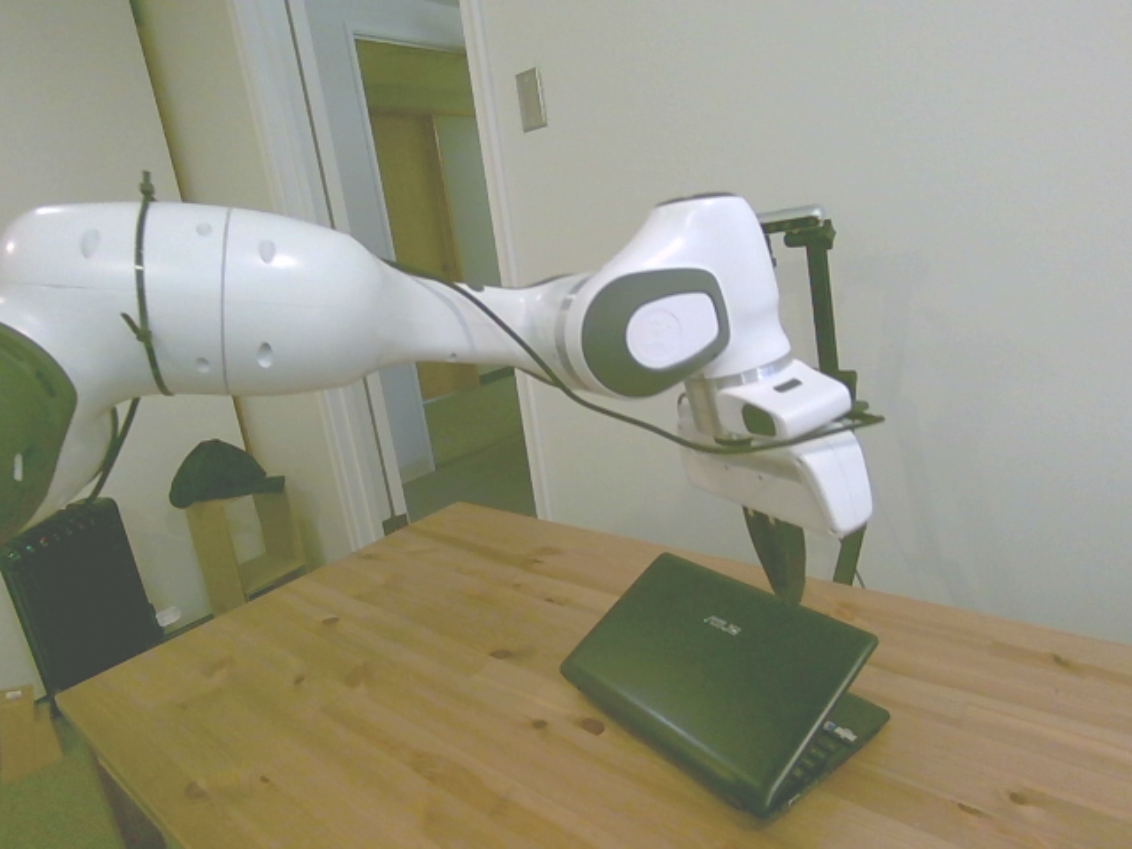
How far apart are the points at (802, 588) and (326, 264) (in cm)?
45.8
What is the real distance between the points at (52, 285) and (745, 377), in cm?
42.3
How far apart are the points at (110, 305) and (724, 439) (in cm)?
41.8
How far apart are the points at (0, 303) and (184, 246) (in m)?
0.088
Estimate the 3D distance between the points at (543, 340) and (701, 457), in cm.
18.9
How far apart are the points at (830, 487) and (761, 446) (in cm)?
5.9
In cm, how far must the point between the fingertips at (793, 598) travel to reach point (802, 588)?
1.6
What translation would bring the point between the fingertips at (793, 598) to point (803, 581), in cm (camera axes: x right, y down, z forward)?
0.5, -1.8, -1.2
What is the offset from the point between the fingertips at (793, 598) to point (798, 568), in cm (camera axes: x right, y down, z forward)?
-0.2, -3.0, -2.0
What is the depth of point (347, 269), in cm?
39.9
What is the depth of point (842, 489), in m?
0.484
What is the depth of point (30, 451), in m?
0.312
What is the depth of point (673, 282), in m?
0.469
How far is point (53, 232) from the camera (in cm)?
34.7
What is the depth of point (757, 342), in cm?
51.3
